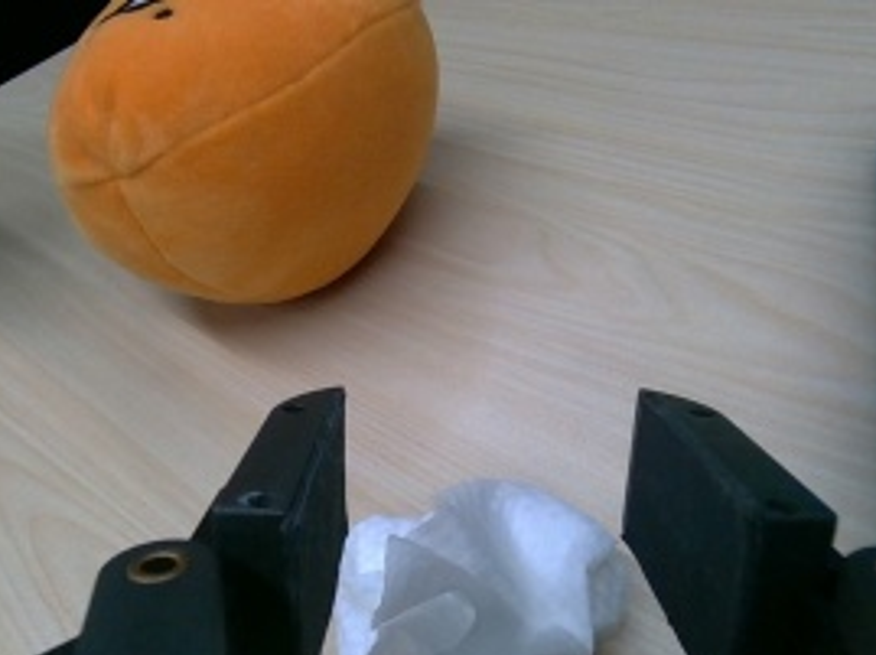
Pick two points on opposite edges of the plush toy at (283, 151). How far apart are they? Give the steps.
True span ~ 11.4 cm
Edge pixels: (53, 151), (424, 151)
Span in the image = 424 - 53 = 371 px
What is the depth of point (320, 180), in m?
0.21
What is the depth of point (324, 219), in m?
0.22
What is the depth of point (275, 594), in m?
0.07
